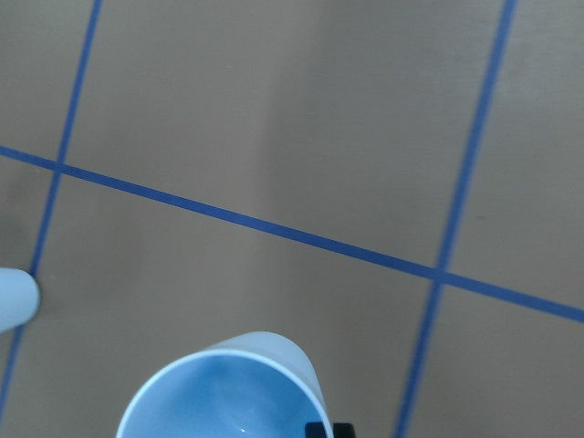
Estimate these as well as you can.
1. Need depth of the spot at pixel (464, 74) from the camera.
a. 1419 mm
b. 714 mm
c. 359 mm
c
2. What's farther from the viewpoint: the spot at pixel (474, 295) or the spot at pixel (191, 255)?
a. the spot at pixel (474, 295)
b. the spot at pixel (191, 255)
b
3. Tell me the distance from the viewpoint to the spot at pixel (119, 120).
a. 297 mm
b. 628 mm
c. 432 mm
c
